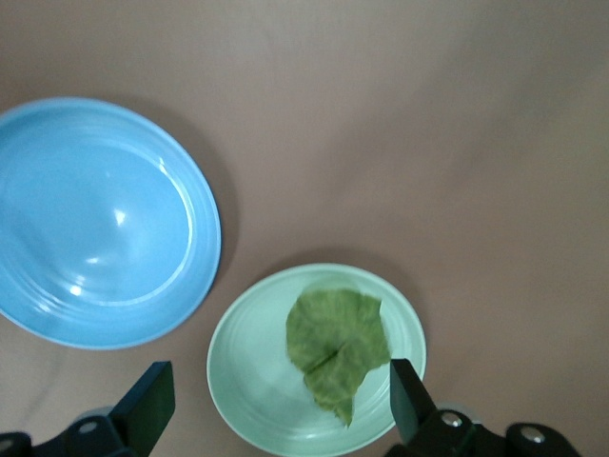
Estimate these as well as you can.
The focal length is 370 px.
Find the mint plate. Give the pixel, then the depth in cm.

(247, 390), 35.0 cm

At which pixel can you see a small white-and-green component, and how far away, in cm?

I can't tell, because I don't see any small white-and-green component.

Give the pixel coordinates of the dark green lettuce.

(334, 348)

